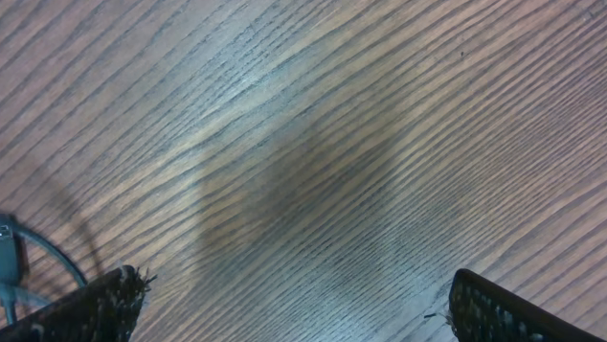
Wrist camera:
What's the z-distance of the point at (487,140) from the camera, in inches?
7.1 in
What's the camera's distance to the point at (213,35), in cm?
16.6 cm
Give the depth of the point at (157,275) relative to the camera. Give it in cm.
18.2 cm
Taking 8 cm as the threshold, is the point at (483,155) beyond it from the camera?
yep
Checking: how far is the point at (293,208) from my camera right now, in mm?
180 mm
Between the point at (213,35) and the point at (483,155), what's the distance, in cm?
16.7 cm
